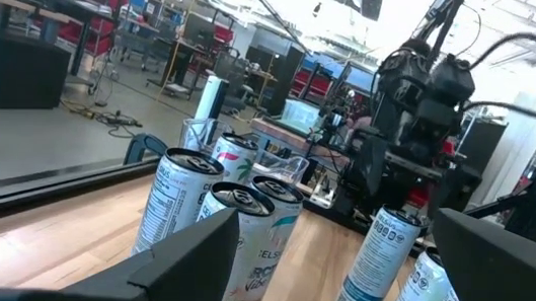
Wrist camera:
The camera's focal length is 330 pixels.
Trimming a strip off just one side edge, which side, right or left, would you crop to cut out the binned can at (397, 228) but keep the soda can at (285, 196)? right
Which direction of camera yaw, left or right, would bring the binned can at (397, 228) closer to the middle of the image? right
